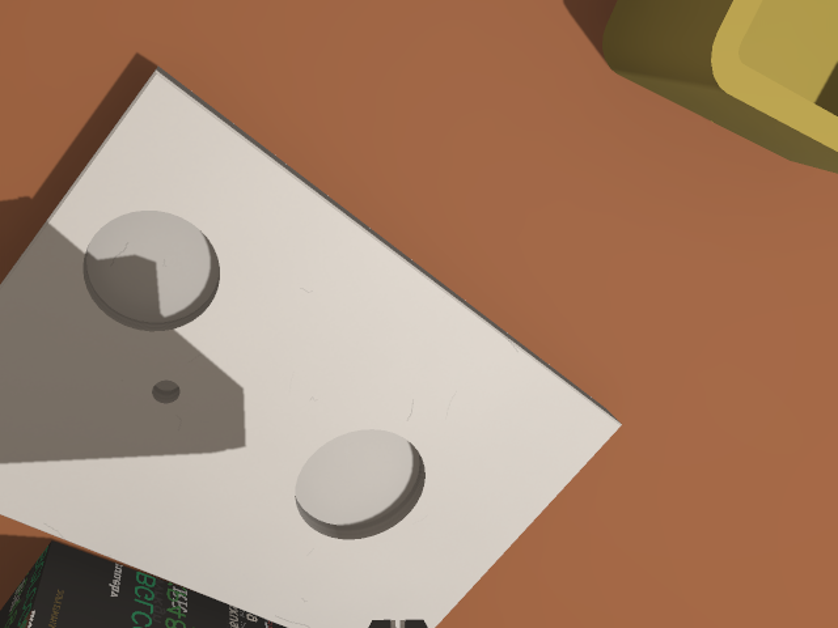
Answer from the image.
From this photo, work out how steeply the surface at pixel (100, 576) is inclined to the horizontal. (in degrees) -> 90 deg
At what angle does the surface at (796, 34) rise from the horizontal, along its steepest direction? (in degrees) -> 0 deg
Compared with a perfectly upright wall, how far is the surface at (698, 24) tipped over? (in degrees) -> 0 deg
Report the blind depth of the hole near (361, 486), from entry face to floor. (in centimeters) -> 0.6 cm
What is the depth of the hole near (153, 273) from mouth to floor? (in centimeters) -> 0.5 cm
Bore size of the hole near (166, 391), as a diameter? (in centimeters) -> 0.6 cm
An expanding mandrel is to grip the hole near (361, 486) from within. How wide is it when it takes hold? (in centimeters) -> 3.5 cm
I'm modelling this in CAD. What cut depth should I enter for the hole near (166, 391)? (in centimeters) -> 0.6 cm
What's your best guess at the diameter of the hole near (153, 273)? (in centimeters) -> 2.7 cm
